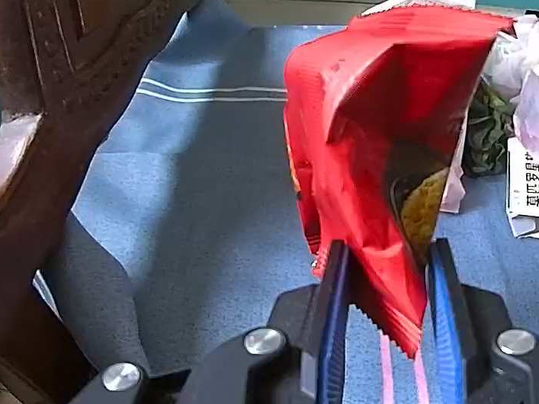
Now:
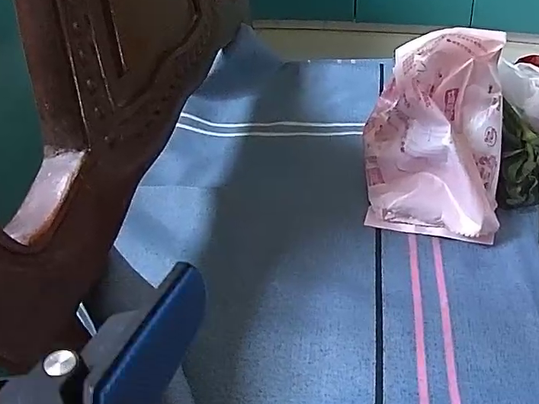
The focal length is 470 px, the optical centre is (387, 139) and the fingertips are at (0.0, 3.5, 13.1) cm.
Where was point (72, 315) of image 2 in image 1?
[29, 284]
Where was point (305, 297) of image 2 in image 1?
[265, 265]
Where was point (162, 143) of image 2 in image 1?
[121, 107]
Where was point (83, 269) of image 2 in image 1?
[39, 236]
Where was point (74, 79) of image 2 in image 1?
[32, 41]
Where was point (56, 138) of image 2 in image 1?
[13, 102]
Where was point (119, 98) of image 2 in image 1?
[78, 61]
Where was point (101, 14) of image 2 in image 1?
out of view
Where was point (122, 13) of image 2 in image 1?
out of view
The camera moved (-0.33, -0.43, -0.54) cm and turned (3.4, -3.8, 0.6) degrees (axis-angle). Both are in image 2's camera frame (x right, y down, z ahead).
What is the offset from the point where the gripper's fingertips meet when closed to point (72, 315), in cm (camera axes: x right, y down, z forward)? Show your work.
Same point in image 1: (29, 284)
Lens distortion: too large to triangulate
Depth by eye ~ 14.6 cm
Right of the camera ~ -12.5 cm
Down from the camera ~ 7.0 cm
From the fingertips = (right, down, depth) - fingertips = (-12.5, 7.0, 14.6) - (0.0, 3.5, 13.1) = (-12.5, 3.5, 1.5) cm
Is that point where the fingertips would close? no
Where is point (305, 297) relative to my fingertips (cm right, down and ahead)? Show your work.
Same point in image 1: (265, 265)
Lens distortion: small
With the camera's turn undone = (265, 265) rotated by (-3.4, 3.8, -0.6) degrees = (297, 294)
Parallax in x = 297 - 305 = -8 px, too small to triangulate
Depth by eye ~ 23.8 cm
Right of the camera ~ -4.4 cm
Down from the camera ~ 8.5 cm
From the fingertips = (right, down, depth) - fingertips = (-4.4, 8.5, 23.8) - (0.0, 3.5, 13.1) = (-4.4, 5.0, 10.7) cm
Is that point where the fingertips would close? no
